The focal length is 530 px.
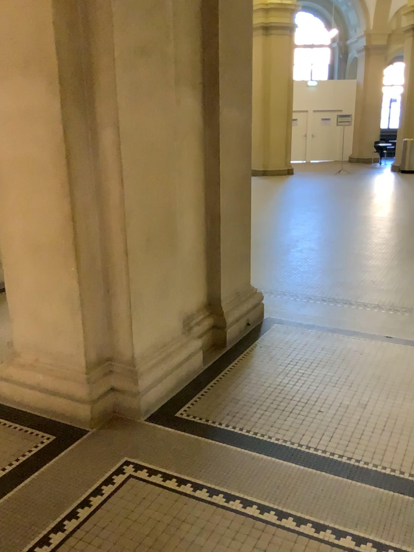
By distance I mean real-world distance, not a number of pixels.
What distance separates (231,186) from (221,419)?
1649mm

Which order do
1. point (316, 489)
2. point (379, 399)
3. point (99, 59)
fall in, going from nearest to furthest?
point (316, 489)
point (99, 59)
point (379, 399)

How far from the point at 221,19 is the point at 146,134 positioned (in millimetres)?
1136

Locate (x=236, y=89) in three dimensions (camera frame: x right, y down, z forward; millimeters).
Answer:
(198, -1245, 3551)

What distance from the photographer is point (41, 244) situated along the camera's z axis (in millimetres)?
2784

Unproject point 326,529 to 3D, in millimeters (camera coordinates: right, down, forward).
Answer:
(470, 995, 2054)

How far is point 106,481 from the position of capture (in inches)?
92.9

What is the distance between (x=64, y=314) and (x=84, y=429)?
2.02ft

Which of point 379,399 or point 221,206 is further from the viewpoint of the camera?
point 221,206

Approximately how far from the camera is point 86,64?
8.22ft

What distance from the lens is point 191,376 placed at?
3.32m

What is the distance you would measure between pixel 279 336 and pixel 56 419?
175 centimetres

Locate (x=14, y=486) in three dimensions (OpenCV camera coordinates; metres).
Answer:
(-0.85, 0.93, 2.34)

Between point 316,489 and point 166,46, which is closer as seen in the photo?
point 316,489

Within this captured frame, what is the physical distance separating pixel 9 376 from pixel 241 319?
1.65 m

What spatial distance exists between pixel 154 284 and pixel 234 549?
4.95ft

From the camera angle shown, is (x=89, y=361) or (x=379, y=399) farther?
(x=379, y=399)

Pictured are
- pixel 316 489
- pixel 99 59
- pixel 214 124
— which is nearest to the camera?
pixel 316 489

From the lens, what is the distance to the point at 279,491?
2268mm

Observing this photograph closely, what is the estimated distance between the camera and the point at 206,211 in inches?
145

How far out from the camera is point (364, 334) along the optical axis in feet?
13.0

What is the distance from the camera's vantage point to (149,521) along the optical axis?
6.95 feet

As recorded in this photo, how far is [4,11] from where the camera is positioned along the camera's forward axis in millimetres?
2482
